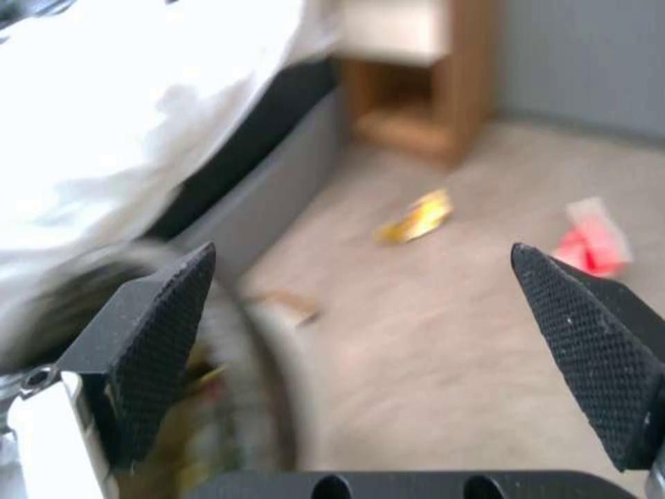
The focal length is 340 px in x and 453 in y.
Operator: Okay, the red wrapper @ [593, 240] versus the yellow wrapper @ [416, 217]: which one's closer to the camera?
[A] the yellow wrapper
[B] the red wrapper
Robot: B
Operator: Okay, pixel [580, 38] versus pixel [116, 41]: which one's closer to the camera?
[A] pixel [116, 41]
[B] pixel [580, 38]
Robot: A
Operator: Okay, pixel [34, 182] versus pixel [176, 166]: which one's closer to the camera?
[A] pixel [176, 166]
[B] pixel [34, 182]
Robot: B
Operator: Okay, pixel [564, 37] versus pixel [513, 371]: which one's closer to the camera?
[A] pixel [513, 371]
[B] pixel [564, 37]
Robot: A
Operator: Work out how far the yellow wrapper @ [416, 217] is from the red wrapper @ [593, 240].
[A] 16 inches
[B] 8 inches
Robot: A
